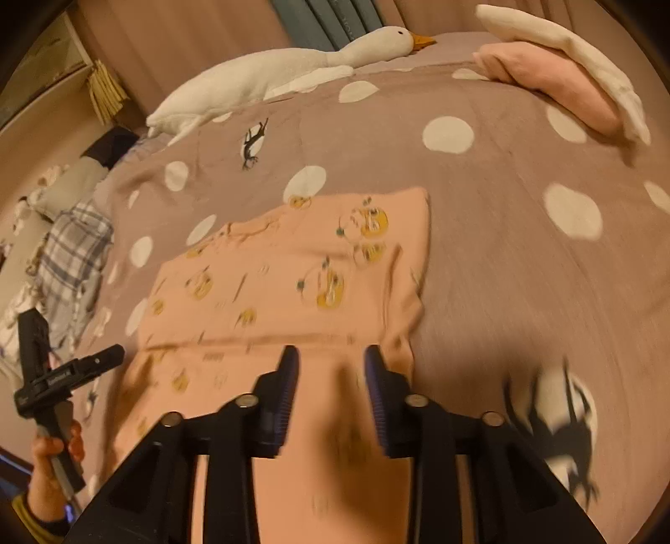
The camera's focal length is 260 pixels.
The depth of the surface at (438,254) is 183 millimeters.
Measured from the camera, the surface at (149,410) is 202 millimeters away.
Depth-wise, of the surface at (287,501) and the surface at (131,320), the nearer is the surface at (287,501).
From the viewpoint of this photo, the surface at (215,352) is 216 millimeters away.
